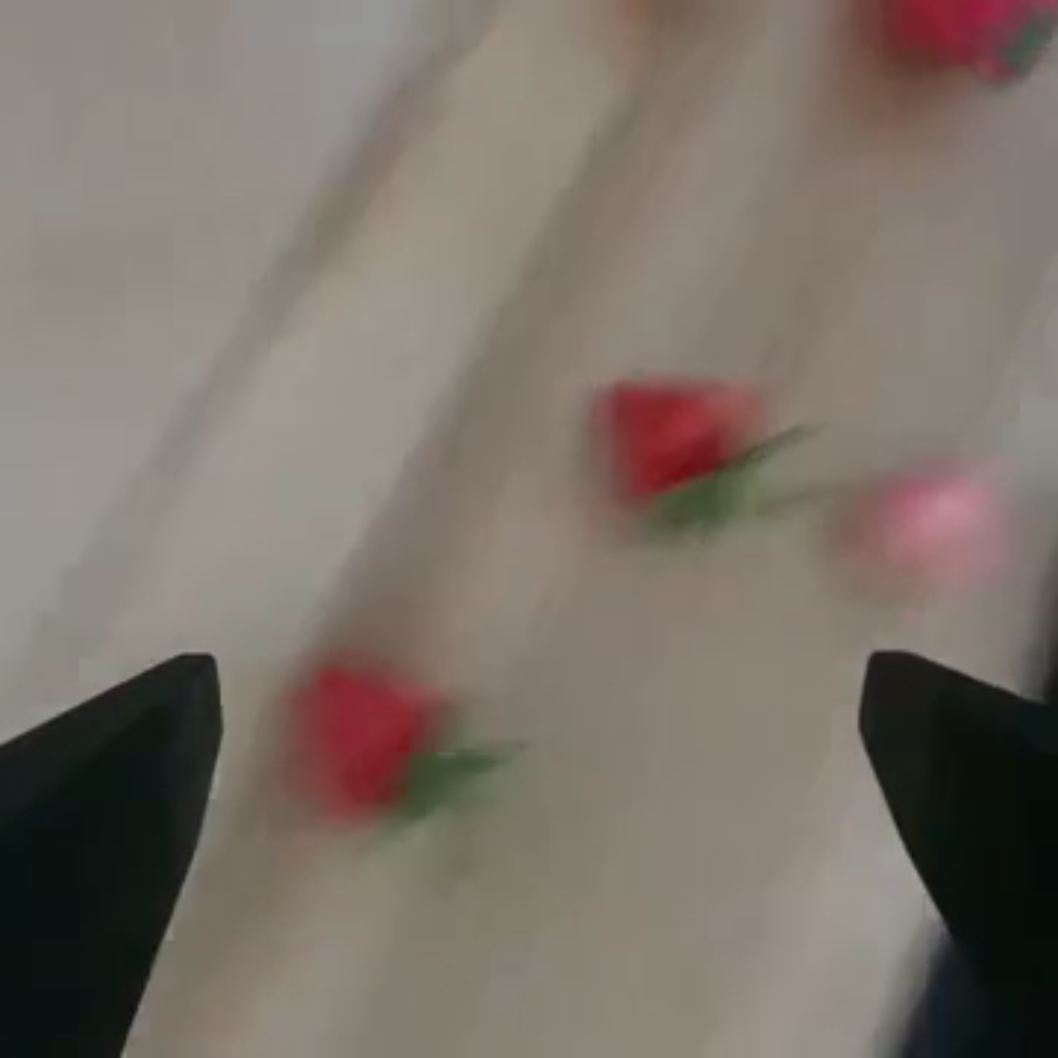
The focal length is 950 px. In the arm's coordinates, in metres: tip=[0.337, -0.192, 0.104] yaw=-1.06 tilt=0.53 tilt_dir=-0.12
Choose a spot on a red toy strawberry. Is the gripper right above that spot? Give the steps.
Red toy strawberry: at (386, 765)
Where the gripper would land: (349, 658)
Error right in the image ≈ 0.005 m
Error up in the image ≈ -0.022 m
Image right, in the arm's axes = (cos(yaw), sin(yaw)) = (cos(-1.06), sin(-1.06)) = (0.489, -0.872)
Image up, in the arm's axes = (-sin(yaw), cos(yaw)) = (0.872, 0.489)
Move = error right · image right + error up · image up = 0.005 · (0.489, -0.872) + (-0.022) · (0.872, 0.489) = (-0.017, -0.015) m
New position = tip + move = (0.337, -0.192) + (-0.017, -0.015) = (0.320, -0.207) m
Length of the move = √((-0.017)² + (-0.015)²) = 0.023 m
Lined up (within 0.02 m)? 0.023 ≥ 0.02, so no
